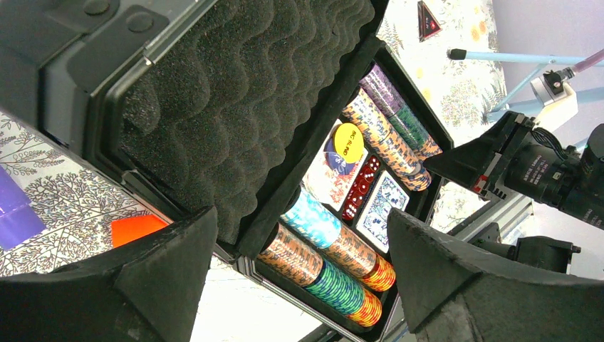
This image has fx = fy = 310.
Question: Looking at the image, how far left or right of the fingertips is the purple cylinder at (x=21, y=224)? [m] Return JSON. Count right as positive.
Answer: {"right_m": -0.184}

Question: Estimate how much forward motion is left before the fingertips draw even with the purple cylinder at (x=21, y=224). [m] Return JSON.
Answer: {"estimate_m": 0.021}

